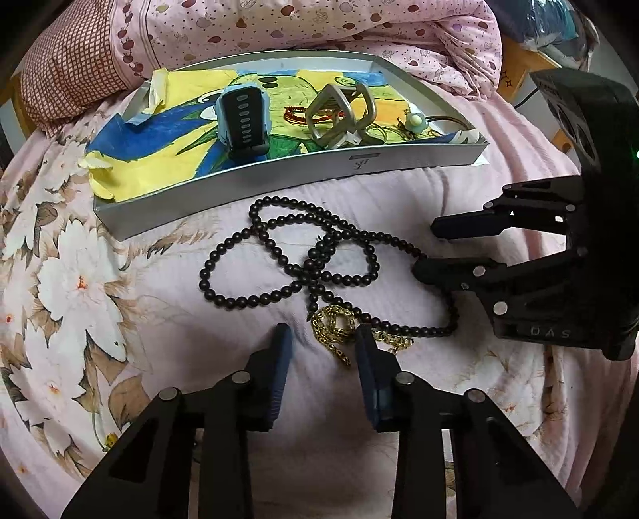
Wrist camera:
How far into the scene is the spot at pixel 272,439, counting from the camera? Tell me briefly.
Close to 3.6 in.
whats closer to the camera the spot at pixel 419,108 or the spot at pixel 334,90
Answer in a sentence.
I'd say the spot at pixel 334,90.
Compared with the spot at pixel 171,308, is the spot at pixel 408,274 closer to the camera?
Nope
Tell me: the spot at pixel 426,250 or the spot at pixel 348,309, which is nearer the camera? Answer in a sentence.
The closer one is the spot at pixel 348,309.
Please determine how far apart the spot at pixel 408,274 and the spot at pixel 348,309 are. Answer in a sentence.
That's roughly 1.8 in.
